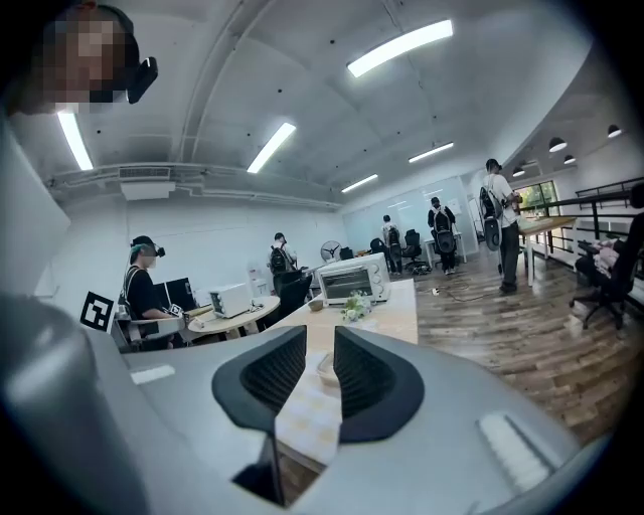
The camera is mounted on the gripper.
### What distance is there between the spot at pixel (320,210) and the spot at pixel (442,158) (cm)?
Approx. 454.8 cm

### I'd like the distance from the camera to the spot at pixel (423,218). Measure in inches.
Approx. 164.1 in

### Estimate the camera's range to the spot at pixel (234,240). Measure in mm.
Approx. 3295 mm

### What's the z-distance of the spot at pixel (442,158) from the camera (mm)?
Approx. 3511 mm

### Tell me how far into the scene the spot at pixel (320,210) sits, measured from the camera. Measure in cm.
Approx. 564.3 cm

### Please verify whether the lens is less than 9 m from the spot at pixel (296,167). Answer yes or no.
Yes

